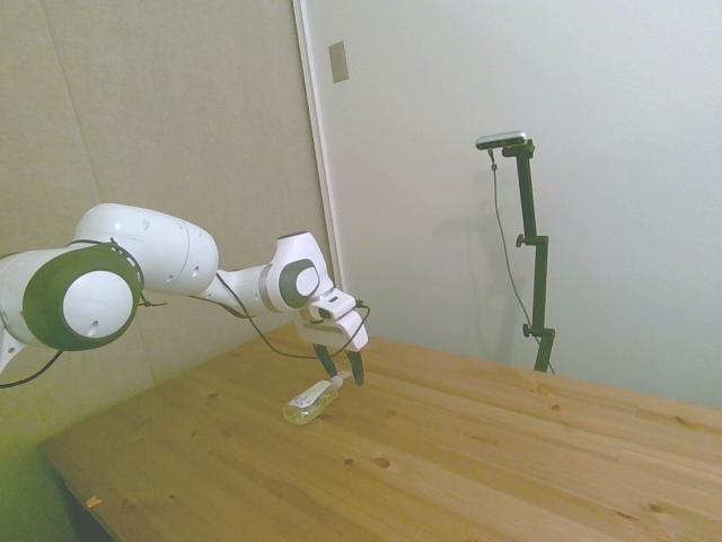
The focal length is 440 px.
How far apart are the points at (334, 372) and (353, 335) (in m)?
0.184
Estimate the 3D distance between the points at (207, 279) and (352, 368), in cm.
41.1
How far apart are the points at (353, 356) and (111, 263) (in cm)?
54.8
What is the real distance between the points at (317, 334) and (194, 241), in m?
0.419
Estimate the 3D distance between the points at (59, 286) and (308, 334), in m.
0.604
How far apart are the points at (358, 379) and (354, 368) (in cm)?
3.0
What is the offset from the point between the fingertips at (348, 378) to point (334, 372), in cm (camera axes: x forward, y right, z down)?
2.4, -3.2, -1.0
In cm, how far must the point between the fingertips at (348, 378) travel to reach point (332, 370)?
4.4
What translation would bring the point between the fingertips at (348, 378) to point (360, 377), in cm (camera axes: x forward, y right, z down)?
-4.3, 2.8, -1.3
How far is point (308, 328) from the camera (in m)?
0.974
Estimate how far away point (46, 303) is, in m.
0.416
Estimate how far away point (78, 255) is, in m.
0.449
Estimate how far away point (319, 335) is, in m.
0.954
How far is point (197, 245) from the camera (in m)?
0.608
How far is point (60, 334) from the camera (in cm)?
42.6
